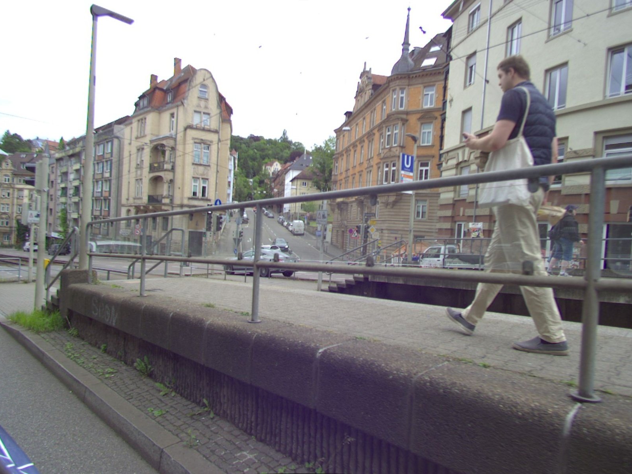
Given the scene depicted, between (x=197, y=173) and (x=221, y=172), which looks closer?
(x=197, y=173)

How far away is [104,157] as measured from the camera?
189 ft

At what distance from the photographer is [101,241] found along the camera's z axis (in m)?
58.2

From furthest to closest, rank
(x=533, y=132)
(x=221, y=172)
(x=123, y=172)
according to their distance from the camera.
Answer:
(x=123, y=172) → (x=221, y=172) → (x=533, y=132)

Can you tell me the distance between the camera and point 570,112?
84.9 inches

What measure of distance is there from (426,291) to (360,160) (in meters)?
38.7

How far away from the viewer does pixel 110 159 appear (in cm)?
5612

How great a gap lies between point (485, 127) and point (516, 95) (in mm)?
239

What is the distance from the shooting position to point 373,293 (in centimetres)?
1212

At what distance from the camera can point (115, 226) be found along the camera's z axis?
5606 centimetres

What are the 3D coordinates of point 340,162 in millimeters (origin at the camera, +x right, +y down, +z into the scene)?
(3487, -10596, 57629)

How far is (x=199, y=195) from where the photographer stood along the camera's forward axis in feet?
138

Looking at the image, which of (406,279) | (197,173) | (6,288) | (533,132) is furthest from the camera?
(197,173)

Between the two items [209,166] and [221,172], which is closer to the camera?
[209,166]

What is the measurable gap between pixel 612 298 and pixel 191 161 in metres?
39.9

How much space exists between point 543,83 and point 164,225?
4719cm

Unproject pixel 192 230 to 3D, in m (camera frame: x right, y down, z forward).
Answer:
(-13.65, -0.68, 42.99)

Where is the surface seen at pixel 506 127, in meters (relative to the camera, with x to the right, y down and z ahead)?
(1.06, -0.59, 2.23)

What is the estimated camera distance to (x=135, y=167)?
48.2m

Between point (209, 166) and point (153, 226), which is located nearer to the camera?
point (209, 166)

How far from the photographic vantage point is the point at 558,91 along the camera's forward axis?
7.11ft

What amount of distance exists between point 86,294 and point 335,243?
46867mm

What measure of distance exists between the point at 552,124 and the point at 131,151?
53914 mm
